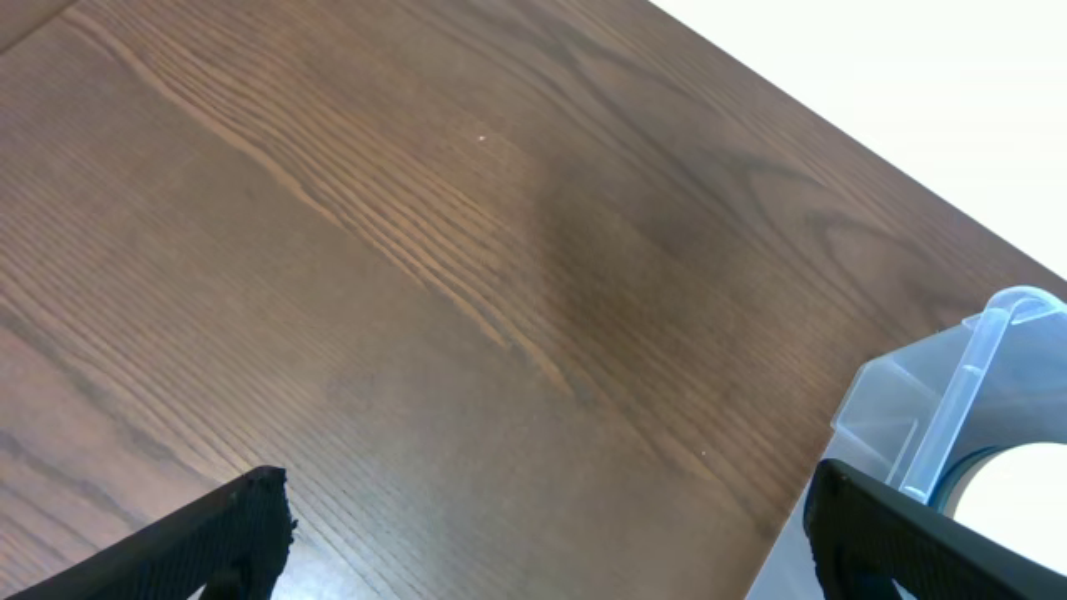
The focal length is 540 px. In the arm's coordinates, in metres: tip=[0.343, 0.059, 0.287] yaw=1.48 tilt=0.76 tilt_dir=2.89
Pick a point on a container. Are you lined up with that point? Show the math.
Container: pixel (897, 424)
Where the gripper would land if it went straight down: (470, 471)
Offset right in the picture ≈ 0.252 m
Offset up in the picture ≈ 0.029 m
Picture right, in the arm's axes = (cos(yaw), sin(yaw)) = (cos(1.48), sin(1.48)) = (0.091, 0.996)
Picture up, in the arm's axes = (-sin(yaw), cos(yaw)) = (-0.996, 0.091)
Move = offset right × picture right + offset up × picture up = 0.252 × (0.091, 0.996) + 0.029 × (-0.996, 0.091) = (-0.006, 0.254) m
Goal = tip + move = (0.343, 0.059) + (-0.006, 0.254) = (0.337, 0.313) m
Length of the move = √((-0.006)² + 0.254²) = 0.254 m
Lined up (within 0.02 m)? 0.254 ≥ 0.02, so no
